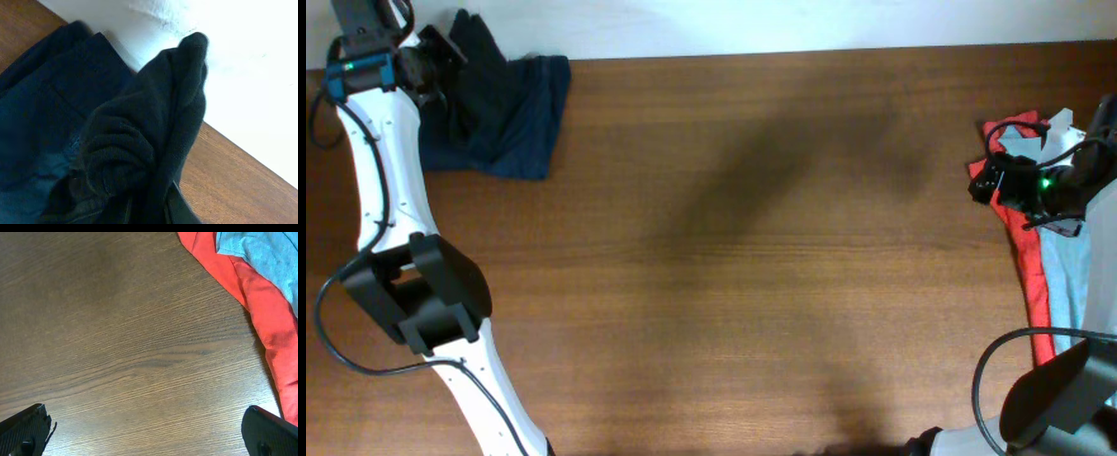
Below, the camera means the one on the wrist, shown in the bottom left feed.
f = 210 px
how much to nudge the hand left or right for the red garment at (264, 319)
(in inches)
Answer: 5.0in to the right or so.
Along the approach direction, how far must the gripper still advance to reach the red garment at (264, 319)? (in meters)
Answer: 0.142m.
